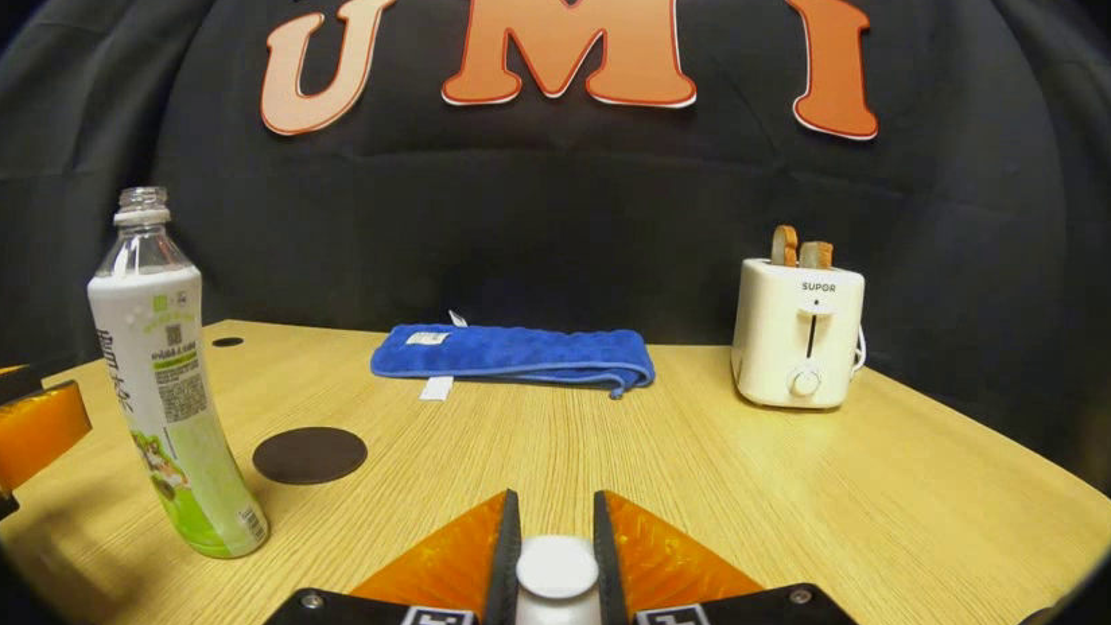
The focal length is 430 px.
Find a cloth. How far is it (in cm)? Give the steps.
Location: (515, 353)
Edge pixels: (372, 356), (652, 364)
Apparent size = √((652 - 372)² + (364 - 356)²) = 280 px
Actual size ≈ 34.8 cm
Depth = focal length · actual size / apparent size = 430 · 34.8 / 280 = 53.4 cm
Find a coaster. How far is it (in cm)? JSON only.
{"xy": [309, 455], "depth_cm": 29.1}
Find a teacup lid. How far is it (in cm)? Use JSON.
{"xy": [556, 585], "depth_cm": 8.7}
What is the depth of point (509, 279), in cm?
63.5
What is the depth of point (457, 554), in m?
0.097
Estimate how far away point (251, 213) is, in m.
0.626
